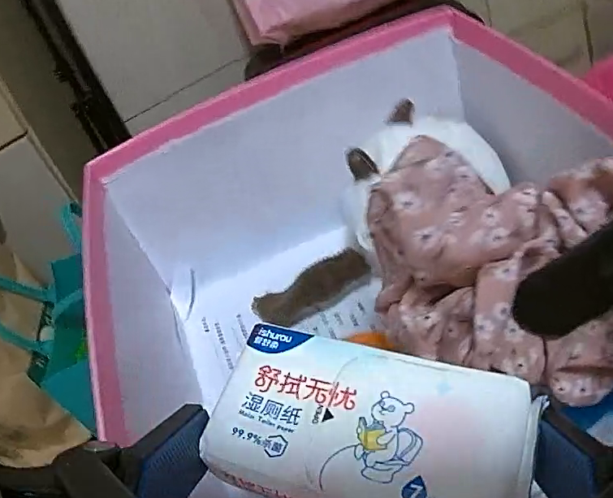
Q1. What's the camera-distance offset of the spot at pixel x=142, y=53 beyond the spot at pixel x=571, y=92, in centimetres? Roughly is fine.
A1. Roughly 66 cm farther from the camera.

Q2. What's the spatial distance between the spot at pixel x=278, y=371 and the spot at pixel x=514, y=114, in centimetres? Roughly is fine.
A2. I get 18 cm.

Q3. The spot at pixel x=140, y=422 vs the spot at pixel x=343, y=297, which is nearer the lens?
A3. Looks like the spot at pixel x=140, y=422.

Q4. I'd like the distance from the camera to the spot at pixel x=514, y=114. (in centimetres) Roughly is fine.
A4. Its depth is about 27 cm.

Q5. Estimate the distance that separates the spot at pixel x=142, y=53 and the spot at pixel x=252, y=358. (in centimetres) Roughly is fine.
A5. approx 83 cm

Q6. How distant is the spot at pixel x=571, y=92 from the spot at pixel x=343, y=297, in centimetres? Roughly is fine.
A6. 15 cm or so.

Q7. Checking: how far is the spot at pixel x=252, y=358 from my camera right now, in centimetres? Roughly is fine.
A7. Looks like 15 cm.

